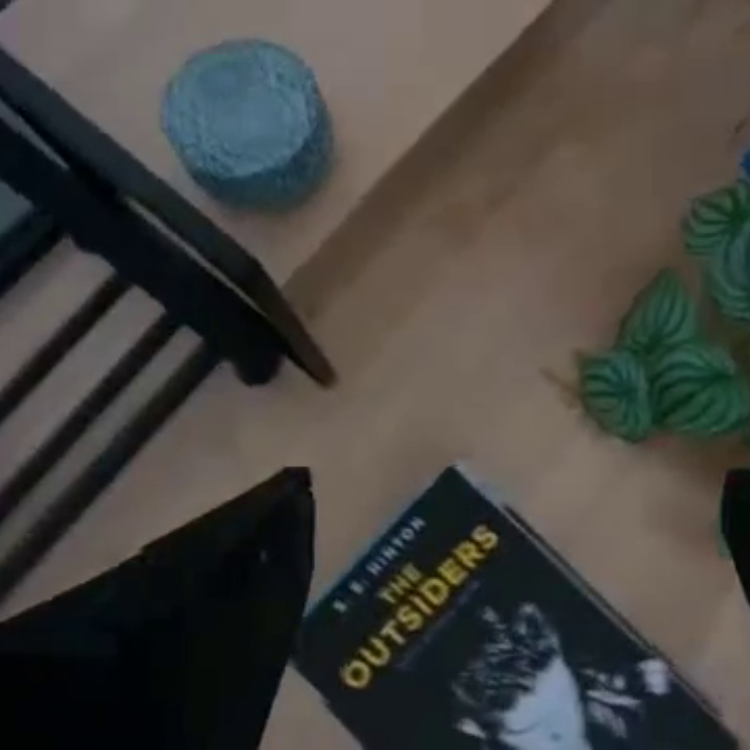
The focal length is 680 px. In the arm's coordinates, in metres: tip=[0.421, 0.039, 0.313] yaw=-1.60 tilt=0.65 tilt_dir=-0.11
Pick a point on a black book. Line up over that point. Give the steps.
Black book: at (484, 646)
Spot straight below the gripper: (447, 566)
Offset right in the image ≈ 0.020 m
Offset up in the image ≈ -0.042 m
Image right, in the arm's axes = (cos(yaw), sin(yaw)) = (cos(-1.60), sin(-1.60)) = (-0.029, -1.000)
Image up, in the arm's axes = (-sin(yaw), cos(yaw)) = (1.000, -0.029)
Move = offset right × image right + offset up × image up = 0.020 × (-0.029, -1.000) + (-0.042) × (1.000, -0.029) = (-0.043, -0.019) m
Target = tip + move = (0.421, 0.039) + (-0.043, -0.019) = (0.378, 0.020) m
Distance to move = √((-0.043)² + (-0.019)²) = 0.047 m
Lined up before the move (within 0.02 m)? 0.047 ≥ 0.02, so no
